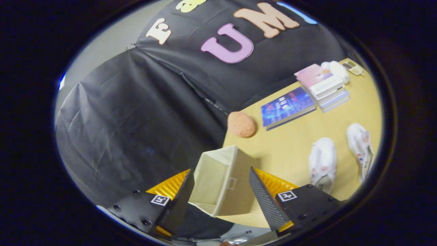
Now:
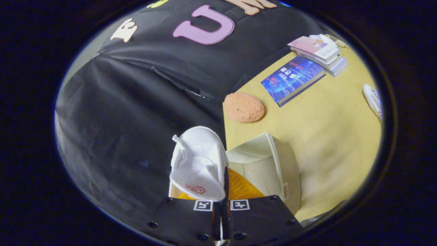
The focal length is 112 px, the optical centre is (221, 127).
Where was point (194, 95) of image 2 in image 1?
[210, 104]
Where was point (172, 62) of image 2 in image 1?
[198, 73]
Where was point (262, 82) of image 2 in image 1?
[262, 107]
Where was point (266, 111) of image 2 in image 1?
[255, 131]
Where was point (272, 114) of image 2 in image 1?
[259, 135]
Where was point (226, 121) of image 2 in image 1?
[227, 131]
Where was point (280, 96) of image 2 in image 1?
[267, 123]
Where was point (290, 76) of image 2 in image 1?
[283, 107]
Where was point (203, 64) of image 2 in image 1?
[223, 80]
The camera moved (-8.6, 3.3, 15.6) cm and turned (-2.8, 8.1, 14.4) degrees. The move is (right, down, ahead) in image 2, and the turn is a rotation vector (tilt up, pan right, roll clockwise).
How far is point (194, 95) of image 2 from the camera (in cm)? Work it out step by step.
Same point in image 1: (210, 104)
Lens distortion: too large to triangulate
Depth ~ 73.5 cm
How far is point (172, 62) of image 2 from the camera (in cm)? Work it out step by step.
Same point in image 1: (198, 73)
Lens distortion: too large to triangulate
Depth ~ 54.3 cm
